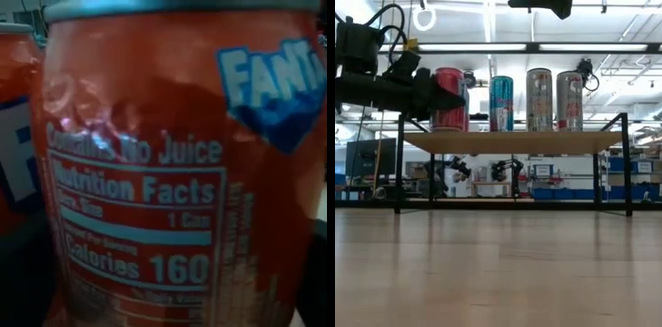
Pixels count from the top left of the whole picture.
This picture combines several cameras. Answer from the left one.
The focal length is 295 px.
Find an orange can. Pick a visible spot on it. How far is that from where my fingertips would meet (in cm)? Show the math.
Where the fingertips would meet: at (173, 218), depth ≈ 11.0 cm
Orange can: at (180, 163), depth ≈ 5.6 cm
Forward = object depth - fingertip depth = 5.6 - 11.0 = -5.4 cm
Right of the fingertips ≈ -0.4 cm
Down from the fingertips ≈ -2.0 cm
Straight-line distance = √(forward² + right² + down²) = √((-5.4)² + (-0.4)² + (-2.0)²) = 5.8 cm
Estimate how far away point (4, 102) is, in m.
0.086
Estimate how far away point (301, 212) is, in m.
0.066
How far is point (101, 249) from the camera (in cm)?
6.7
